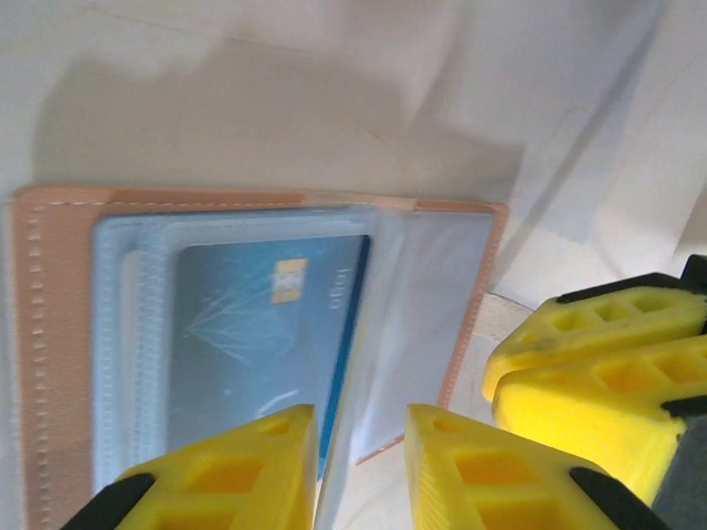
Distance of the blue credit card @ x=255, y=332 relative to the surface at x=687, y=173, in centimetres? The blue credit card @ x=255, y=332 lies at a distance from the surface at x=687, y=173 of about 46.3cm.
Distance of the surface at x=119, y=415 relative to the surface at x=351, y=108, in centimetres? The surface at x=119, y=415 lies at a distance from the surface at x=351, y=108 of about 9.1cm.
Distance of the surface at x=93, y=180 relative to the surface at x=521, y=357, in centimetres? The surface at x=93, y=180 lies at a distance from the surface at x=521, y=357 of about 11.1cm.
Distance of the surface at x=425, y=451 relative to the surface at x=333, y=440, in centimetres? The surface at x=425, y=451 lies at a distance from the surface at x=333, y=440 of about 9.3cm.
which of the blue credit card @ x=255, y=332 and the surface at x=687, y=173 does the camera see from farther away Between the blue credit card @ x=255, y=332 and the surface at x=687, y=173, the more distant from the lens is the surface at x=687, y=173.
In this picture, how far from the camera is the surface at x=119, y=415, in centimetres? The distance between the camera and the surface at x=119, y=415 comes out to 9.6cm.
How far back from the lens is the surface at x=521, y=357, in centimetres? The distance from the camera to the surface at x=521, y=357 is 12.1cm.
